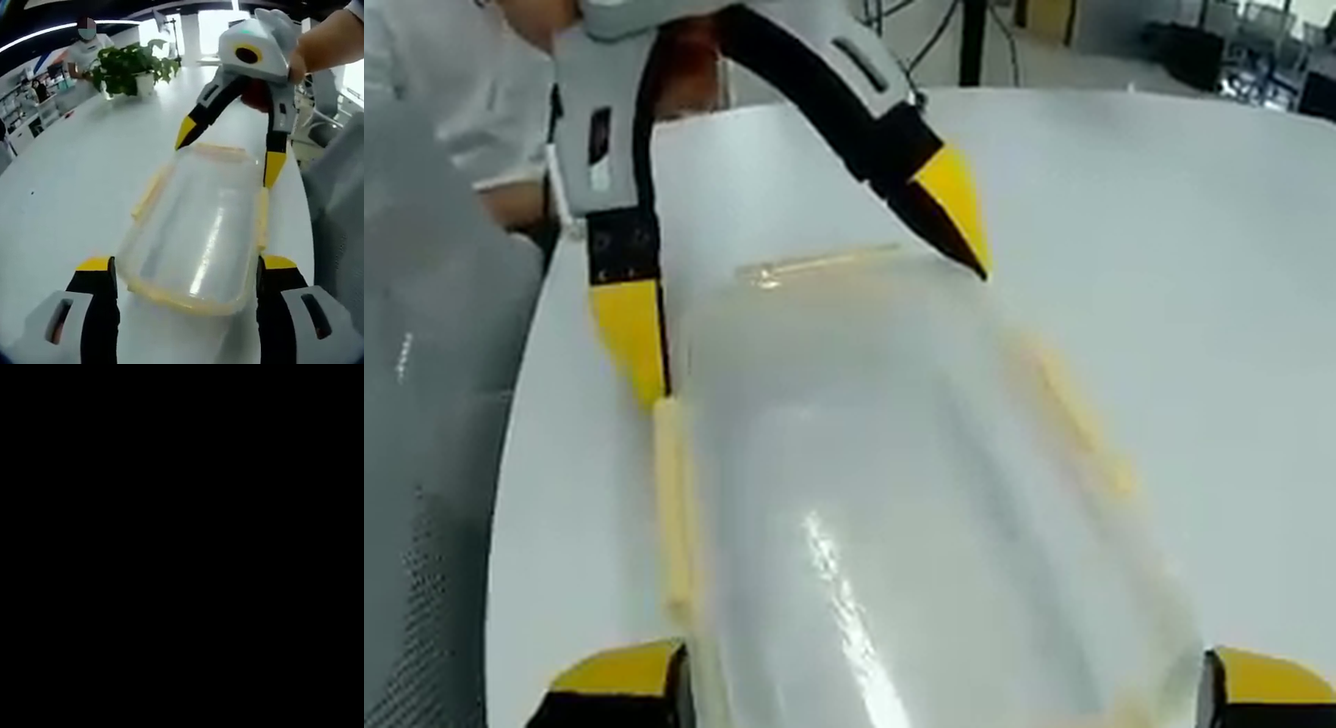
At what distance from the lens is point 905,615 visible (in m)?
0.158

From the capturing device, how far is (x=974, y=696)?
0.451 ft

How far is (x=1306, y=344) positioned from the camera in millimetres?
277

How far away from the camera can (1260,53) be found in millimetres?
3518

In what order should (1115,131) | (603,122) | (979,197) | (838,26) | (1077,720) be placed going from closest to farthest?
(1077,720), (603,122), (838,26), (979,197), (1115,131)

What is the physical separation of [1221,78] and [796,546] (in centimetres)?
521.2

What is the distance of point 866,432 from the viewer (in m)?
0.202

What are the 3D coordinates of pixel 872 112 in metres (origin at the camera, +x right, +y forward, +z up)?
(0.006, 0.183, 0.085)

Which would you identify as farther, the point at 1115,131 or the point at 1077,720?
the point at 1115,131

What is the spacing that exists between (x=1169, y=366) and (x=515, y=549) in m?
0.318

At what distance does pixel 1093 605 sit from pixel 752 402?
13.4cm

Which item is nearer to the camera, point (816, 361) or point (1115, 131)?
point (816, 361)

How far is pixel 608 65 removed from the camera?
6.11 inches

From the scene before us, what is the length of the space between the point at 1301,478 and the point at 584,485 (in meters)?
0.323

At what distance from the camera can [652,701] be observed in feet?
0.272

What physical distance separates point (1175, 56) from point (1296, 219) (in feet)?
15.758

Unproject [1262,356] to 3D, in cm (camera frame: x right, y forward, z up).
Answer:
(23.2, 27.2, 0.5)

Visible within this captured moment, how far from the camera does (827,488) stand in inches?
7.42

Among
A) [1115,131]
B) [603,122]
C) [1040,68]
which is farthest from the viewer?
[1040,68]

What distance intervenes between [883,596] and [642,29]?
18.9 centimetres

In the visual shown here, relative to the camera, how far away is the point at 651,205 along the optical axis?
164 mm

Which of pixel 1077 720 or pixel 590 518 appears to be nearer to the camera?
pixel 1077 720

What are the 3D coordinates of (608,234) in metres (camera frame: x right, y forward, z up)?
(-0.071, 0.158, 0.037)
